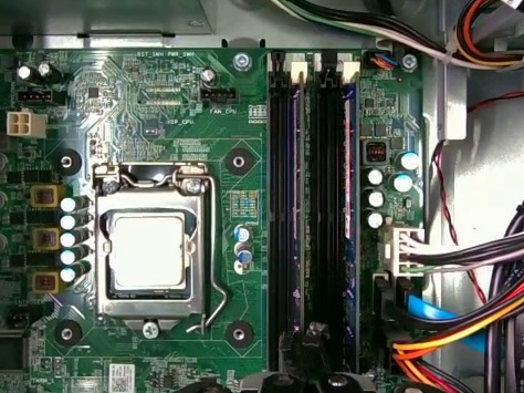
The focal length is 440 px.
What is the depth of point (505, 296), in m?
0.142
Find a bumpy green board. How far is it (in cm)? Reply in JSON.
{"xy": [136, 110], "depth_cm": 19.1}
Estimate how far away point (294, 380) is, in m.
0.117
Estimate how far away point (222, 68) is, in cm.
19.2
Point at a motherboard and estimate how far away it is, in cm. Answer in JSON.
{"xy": [140, 215], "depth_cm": 18.6}
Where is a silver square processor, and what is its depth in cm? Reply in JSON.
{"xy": [148, 259], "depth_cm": 18.5}
